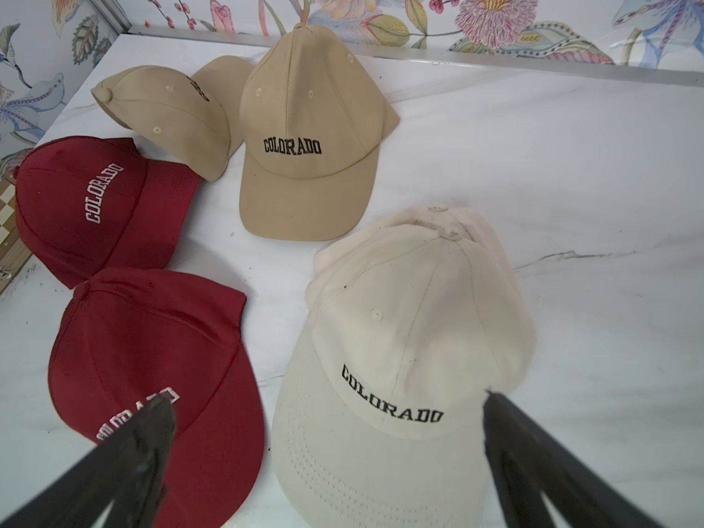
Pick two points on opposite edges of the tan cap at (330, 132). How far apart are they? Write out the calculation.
Physical size ≈ 17.6 cm
Edge pixels: (244, 132), (389, 133)
Size in pixels = sqrt((389 - 244)^2 + (133 - 132)^2) = 145 px
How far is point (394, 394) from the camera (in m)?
0.212
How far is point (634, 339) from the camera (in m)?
0.266
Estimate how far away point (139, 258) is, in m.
0.381
